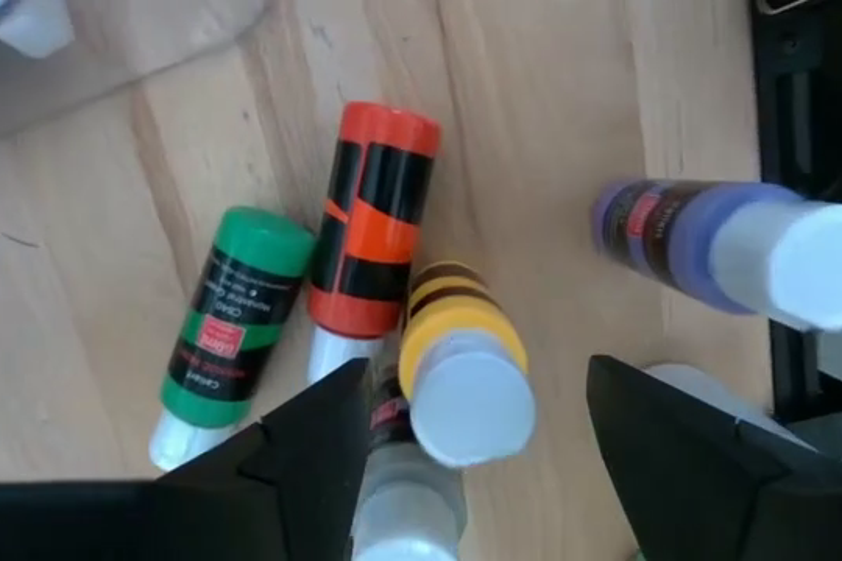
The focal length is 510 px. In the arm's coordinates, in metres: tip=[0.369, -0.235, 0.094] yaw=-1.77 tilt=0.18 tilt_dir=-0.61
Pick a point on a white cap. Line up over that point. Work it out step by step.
White cap: pixel (457, 366)
Spot straight below the gripper: (476, 374)
Offset right in the picture: about -0.005 m
Offset up in the picture: about 0.003 m
Picture right, in the arm's axes = (cos(yaw), sin(yaw)) = (cos(-1.77), sin(-1.77)) = (-0.198, -0.980)
Picture up, in the arm's axes = (-sin(yaw), cos(yaw)) = (0.980, -0.198)
Move = offset right * picture right + offset up * picture up = -0.005 * (-0.198, -0.980) + 0.003 * (0.980, -0.198) = (0.004, 0.004) m
Goal = tip + move = (0.369, -0.235) + (0.004, 0.004) = (0.373, -0.231) m
Distance to move = sqrt(0.004^2 + 0.004^2) = 0.006 m
Lined up before moving (within 0.02 m)? 0.006 < 0.02, so yes
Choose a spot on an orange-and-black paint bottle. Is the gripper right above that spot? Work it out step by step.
Orange-and-black paint bottle: pixel (371, 218)
Spot straight below the gripper: (476, 374)
Offset right in the picture: about -0.025 m
Offset up in the picture: about 0.031 m
Picture right, in the arm's axes = (cos(yaw), sin(yaw)) = (cos(-1.77), sin(-1.77)) = (-0.198, -0.980)
Picture up, in the arm's axes = (-sin(yaw), cos(yaw)) = (0.980, -0.198)
Move = offset right * picture right + offset up * picture up = -0.025 * (-0.198, -0.980) + 0.031 * (0.980, -0.198) = (0.035, 0.018) m
Goal = tip + move = (0.369, -0.235) + (0.035, 0.018) = (0.404, -0.217) m
Distance to move = sqrt(0.035^2 + 0.018^2) = 0.039 m
Lined up (within 0.02 m)? 0.039 >= 0.02, so no
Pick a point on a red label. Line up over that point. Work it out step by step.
Red label: pixel (223, 332)
Spot straight below the gripper: (476, 374)
Offset right in the picture: about -0.074 m
Offset up in the picture: about -0.006 m (measured parallel to the ground, though from here the point appears above the landing spot)
Picture right, in the arm's axes = (cos(yaw), sin(yaw)) = (cos(-1.77), sin(-1.77)) = (-0.198, -0.980)
Picture up, in the arm's axes = (-sin(yaw), cos(yaw)) = (0.980, -0.198)
Move = offset right * picture right + offset up * picture up = -0.074 * (-0.198, -0.980) + (-0.006) * (0.980, -0.198) = (0.009, 0.074) m
Goal = tip + move = (0.369, -0.235) + (0.009, 0.074) = (0.378, -0.161) m
Distance to move = sqrt(0.009^2 + 0.074^2) = 0.075 m
Lined up before moving (within 0.02 m)? 0.075 >= 0.02, so no
